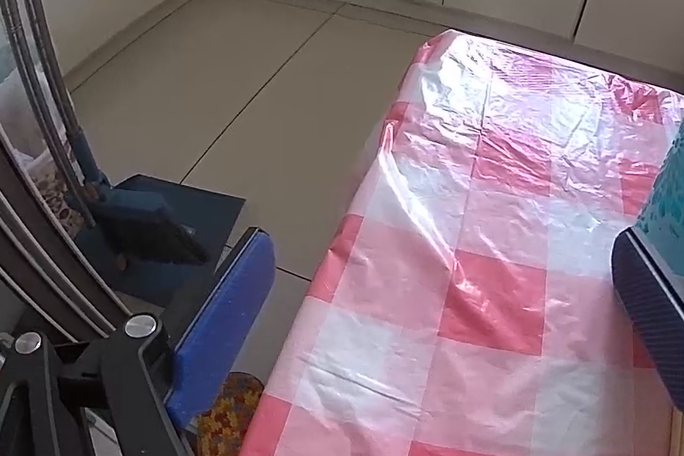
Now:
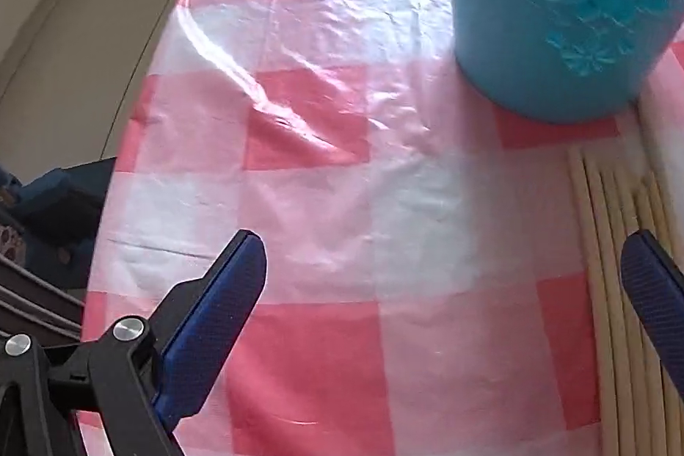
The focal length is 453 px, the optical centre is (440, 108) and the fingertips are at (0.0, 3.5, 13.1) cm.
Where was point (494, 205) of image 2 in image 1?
[619, 406]
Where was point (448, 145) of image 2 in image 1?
[597, 355]
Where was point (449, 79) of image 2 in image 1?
[606, 300]
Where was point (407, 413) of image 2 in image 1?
out of view
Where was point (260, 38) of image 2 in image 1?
[460, 215]
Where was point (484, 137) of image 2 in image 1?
[622, 354]
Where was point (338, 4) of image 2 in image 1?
[528, 204]
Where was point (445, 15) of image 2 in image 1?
[609, 239]
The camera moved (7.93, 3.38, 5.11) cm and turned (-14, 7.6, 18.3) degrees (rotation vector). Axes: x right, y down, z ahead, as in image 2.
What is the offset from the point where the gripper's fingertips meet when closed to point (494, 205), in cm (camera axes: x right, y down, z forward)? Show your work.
Same point in image 1: (619, 406)
Lens distortion: too large to triangulate
Estimated depth ≈ 17.0 cm
Right of the camera = (x − centre x) × depth ÷ focal length = (494 − 440) × 17.0 ÷ 453 = 2.0 cm
Down from the camera = (y − centre y) × depth ÷ focal length = (205 − 108) × 17.0 ÷ 453 = 3.6 cm
From the fingertips = (right, down, depth) − fingertips = (2.0, 3.6, 17.0) − (0.0, 3.5, 13.1) = (2.0, 0.1, 3.9) cm
Would closing now pinch that exact spot? no
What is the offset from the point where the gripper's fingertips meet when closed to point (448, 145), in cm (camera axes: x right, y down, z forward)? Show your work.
Same point in image 1: (597, 355)
Lens distortion: too large to triangulate
Estimated depth ≈ 18.6 cm
Right of the camera = (x − centre x) × depth ÷ focal length = (448 − 440) × 18.6 ÷ 453 = 0.3 cm
Down from the camera = (y − centre y) × depth ÷ focal length = (145 − 108) × 18.6 ÷ 453 = 1.5 cm
From the fingertips = (right, down, depth) − fingertips = (0.3, 1.5, 18.6) − (0.0, 3.5, 13.1) = (0.3, -2.0, 5.5) cm
Would closing now pinch that exact spot? no
